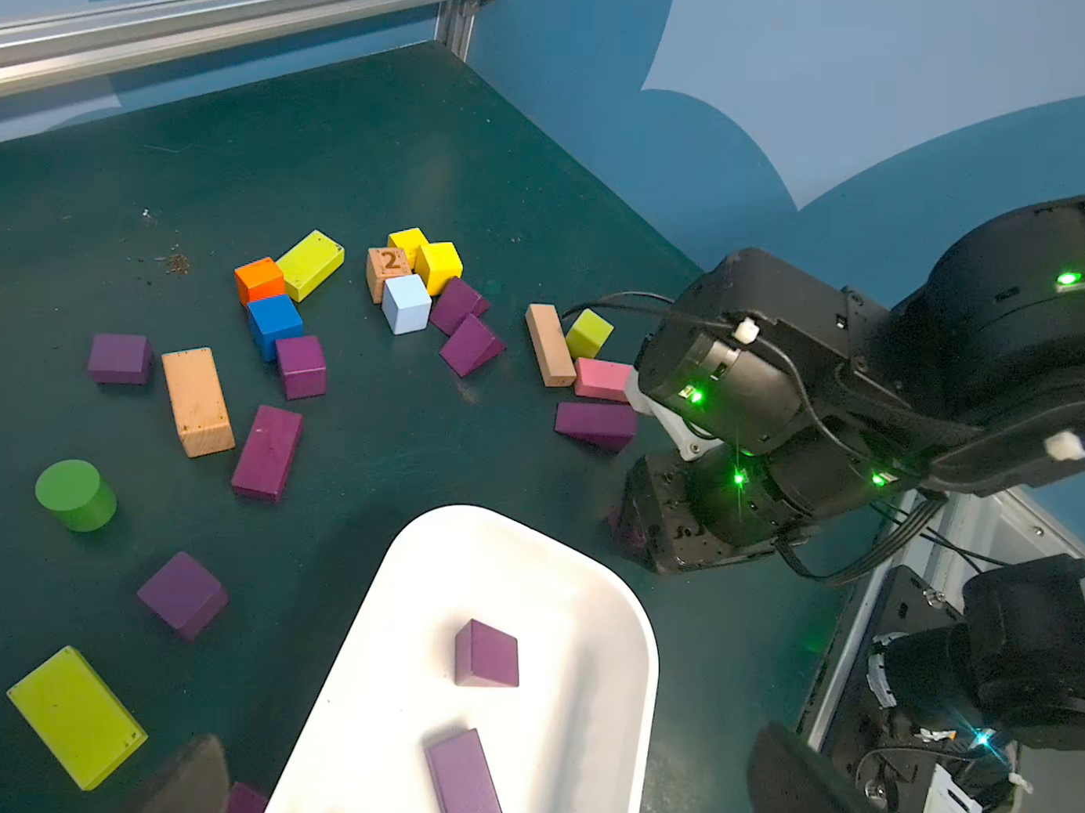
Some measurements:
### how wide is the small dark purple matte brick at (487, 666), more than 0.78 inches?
yes

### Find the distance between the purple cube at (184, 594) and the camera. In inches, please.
approx. 10.8 inches

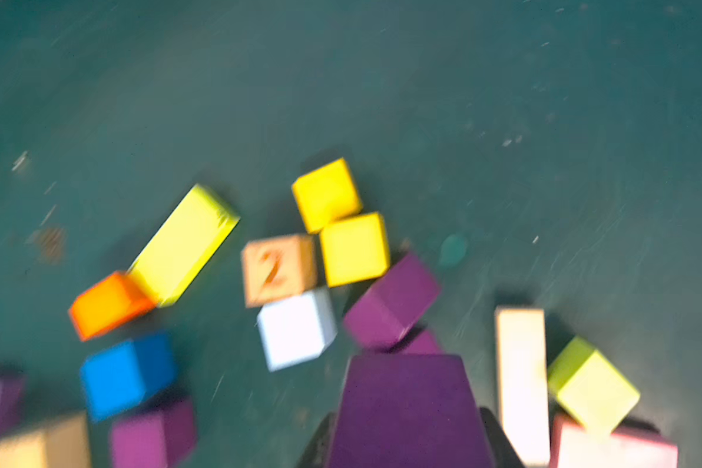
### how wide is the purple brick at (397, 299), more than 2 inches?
no

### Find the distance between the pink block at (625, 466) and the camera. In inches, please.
approx. 8.3 inches

